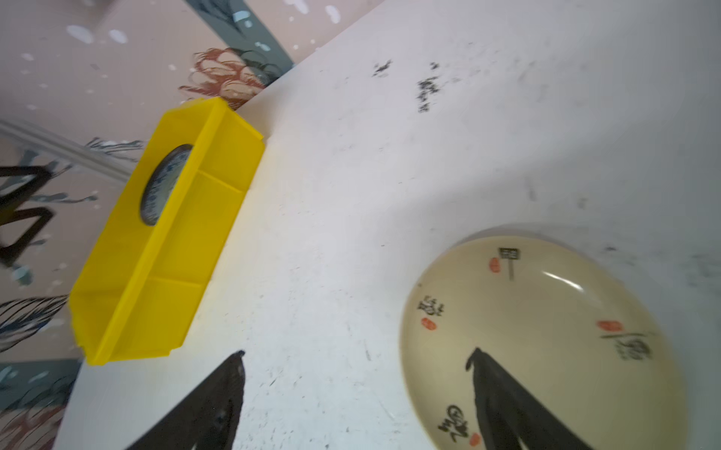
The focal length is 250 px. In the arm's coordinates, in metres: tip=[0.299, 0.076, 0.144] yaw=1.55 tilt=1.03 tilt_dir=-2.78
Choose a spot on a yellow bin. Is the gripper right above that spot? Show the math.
Yellow bin: pixel (175, 253)
Where the gripper would land: (451, 361)
Offset right in the picture ≈ -0.339 m
Offset up in the picture ≈ 0.119 m
Picture right, in the arm's axes = (cos(yaw), sin(yaw)) = (cos(1.55), sin(1.55)) = (0.021, 1.000)
Picture up, in the arm's axes = (-sin(yaw), cos(yaw)) = (-1.000, 0.021)
Move = offset right * picture right + offset up * picture up = -0.339 * (0.021, 1.000) + 0.119 * (-1.000, 0.021) = (-0.126, -0.337) m
Target = tip + move = (0.299, 0.076) + (-0.126, -0.337) = (0.173, -0.261) m
Distance to move = sqrt((-0.126)^2 + (-0.337)^2) = 0.360 m
Lined up (within 0.02 m)? 0.360 >= 0.02, so no
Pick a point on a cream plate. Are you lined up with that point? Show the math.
Cream plate: pixel (546, 331)
Where the gripper would land: (451, 361)
Offset right in the picture ≈ 0.067 m
Offset up in the picture ≈ 0.018 m
Picture right, in the arm's axes = (cos(yaw), sin(yaw)) = (cos(1.55), sin(1.55)) = (0.021, 1.000)
Picture up, in the arm's axes = (-sin(yaw), cos(yaw)) = (-1.000, 0.021)
Move = offset right * picture right + offset up * picture up = 0.067 * (0.021, 1.000) + 0.018 * (-1.000, 0.021) = (-0.017, 0.067) m
Target = tip + move = (0.299, 0.076) + (-0.017, 0.067) = (0.282, 0.143) m
Distance to move = sqrt((-0.017)^2 + 0.067^2) = 0.069 m
Lined up (within 0.02 m)? 0.069 >= 0.02, so no
